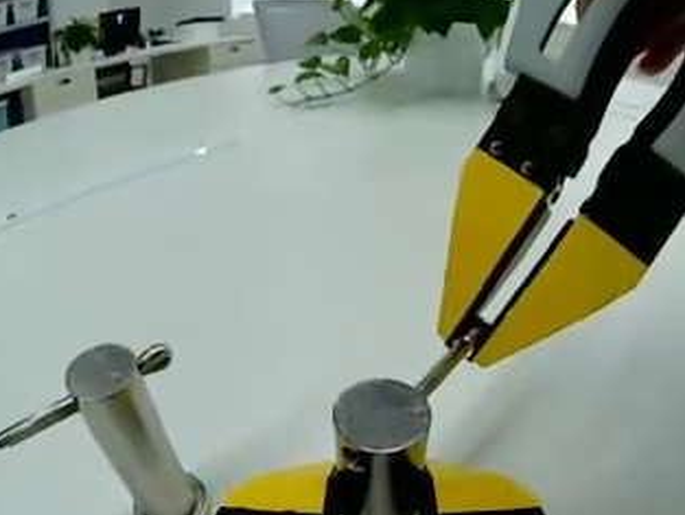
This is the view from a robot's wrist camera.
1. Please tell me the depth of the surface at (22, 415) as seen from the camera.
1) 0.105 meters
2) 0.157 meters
2)
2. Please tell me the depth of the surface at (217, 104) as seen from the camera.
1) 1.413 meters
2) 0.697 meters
2)
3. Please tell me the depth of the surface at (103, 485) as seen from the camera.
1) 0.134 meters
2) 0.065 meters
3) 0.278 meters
1)
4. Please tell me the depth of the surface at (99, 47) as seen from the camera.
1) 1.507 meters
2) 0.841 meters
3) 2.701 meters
3)
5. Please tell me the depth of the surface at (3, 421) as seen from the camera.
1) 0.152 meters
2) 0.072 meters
1)
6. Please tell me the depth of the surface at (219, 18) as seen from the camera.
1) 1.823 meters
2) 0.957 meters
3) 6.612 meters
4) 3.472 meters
4)
